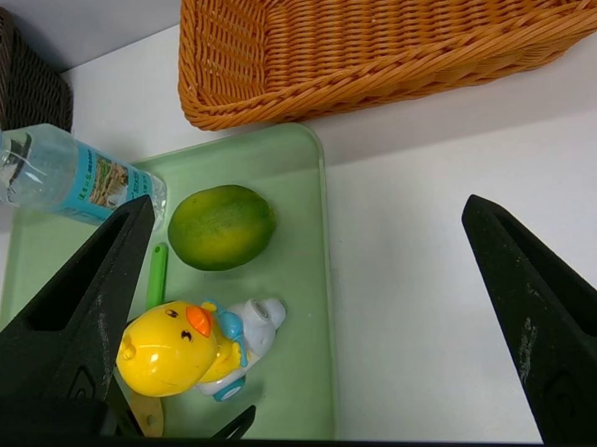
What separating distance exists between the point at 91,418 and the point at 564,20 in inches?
10.34

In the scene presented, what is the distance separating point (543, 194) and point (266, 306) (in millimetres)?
206

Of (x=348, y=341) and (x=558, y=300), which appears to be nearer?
(x=558, y=300)

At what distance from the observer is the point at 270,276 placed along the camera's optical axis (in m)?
0.33

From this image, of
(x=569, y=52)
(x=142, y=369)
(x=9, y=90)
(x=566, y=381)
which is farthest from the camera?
(x=9, y=90)

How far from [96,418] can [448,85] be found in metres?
0.32

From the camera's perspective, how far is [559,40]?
0.23m

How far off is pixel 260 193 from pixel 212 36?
134 mm

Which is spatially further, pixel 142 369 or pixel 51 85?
pixel 51 85

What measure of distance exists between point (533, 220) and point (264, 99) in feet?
0.64

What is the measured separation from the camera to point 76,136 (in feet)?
1.53

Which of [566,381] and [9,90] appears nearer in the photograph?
[566,381]

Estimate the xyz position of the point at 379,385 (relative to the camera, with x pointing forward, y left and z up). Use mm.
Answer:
(279, -55, -111)

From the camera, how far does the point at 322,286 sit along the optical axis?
1.029ft

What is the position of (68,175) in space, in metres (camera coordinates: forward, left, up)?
(0.283, 0.167, 0.035)

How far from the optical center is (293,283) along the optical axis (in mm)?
323

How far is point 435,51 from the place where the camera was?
0.762 ft

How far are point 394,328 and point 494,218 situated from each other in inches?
7.71

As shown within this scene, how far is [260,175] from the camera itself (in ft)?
1.18

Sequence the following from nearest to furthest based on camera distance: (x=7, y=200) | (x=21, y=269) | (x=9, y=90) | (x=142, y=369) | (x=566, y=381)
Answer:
(x=566, y=381), (x=142, y=369), (x=7, y=200), (x=9, y=90), (x=21, y=269)

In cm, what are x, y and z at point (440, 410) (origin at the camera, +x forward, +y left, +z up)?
(26.2, -9.0, -12.0)

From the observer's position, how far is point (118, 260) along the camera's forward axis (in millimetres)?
94

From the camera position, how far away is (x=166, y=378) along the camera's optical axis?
219mm
